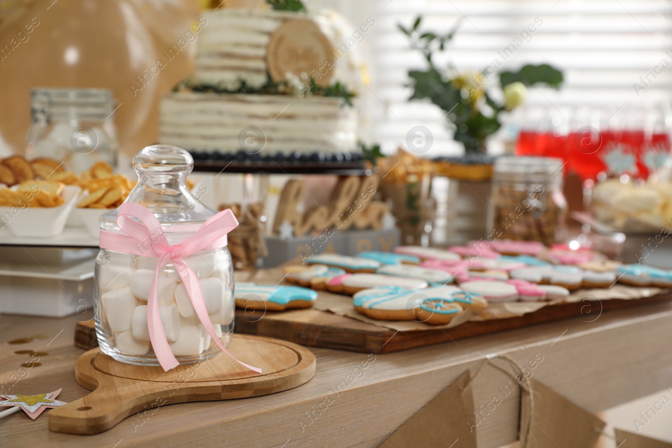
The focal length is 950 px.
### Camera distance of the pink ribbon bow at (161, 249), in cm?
Roughly 68.0 cm.

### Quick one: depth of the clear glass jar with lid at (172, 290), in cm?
Roughly 68.5 cm.

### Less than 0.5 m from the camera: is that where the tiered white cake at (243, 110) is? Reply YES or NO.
NO.

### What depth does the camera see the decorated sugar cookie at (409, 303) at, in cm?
Roughly 81.2 cm.

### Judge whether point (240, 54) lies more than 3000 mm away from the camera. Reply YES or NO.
NO.

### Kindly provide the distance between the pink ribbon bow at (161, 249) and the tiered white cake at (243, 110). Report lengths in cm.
Roughly 45.3 cm.

